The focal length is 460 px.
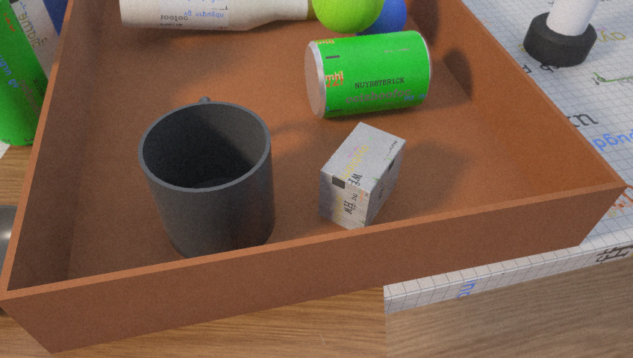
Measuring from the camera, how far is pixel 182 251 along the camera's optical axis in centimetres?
34.4

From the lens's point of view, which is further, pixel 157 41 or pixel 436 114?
pixel 157 41

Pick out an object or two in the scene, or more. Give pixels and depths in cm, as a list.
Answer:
- can [367, 73]: 41.4 cm
- mug [208, 161]: 38.2 cm
- box [360, 177]: 33.5 cm

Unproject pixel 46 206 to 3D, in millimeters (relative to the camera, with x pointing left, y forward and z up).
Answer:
(189, 319, -20)

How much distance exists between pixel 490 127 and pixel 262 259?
296mm

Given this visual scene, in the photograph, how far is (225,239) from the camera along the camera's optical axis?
324mm

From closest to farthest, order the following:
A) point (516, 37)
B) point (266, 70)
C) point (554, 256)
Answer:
point (554, 256) < point (266, 70) < point (516, 37)

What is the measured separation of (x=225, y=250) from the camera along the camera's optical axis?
0.333 m

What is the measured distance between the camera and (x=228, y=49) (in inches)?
21.23

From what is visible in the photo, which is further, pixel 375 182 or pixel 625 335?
pixel 625 335

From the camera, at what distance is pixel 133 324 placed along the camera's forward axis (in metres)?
0.299

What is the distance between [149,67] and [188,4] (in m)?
0.082

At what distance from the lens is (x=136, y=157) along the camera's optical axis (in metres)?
0.418

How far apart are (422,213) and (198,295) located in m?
0.194

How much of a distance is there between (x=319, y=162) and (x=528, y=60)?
0.310m

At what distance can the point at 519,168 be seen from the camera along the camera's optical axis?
42.4cm

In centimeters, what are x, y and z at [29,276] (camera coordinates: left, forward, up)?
(17.5, 27.9, -5.9)

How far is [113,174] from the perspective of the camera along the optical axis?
40.4 centimetres
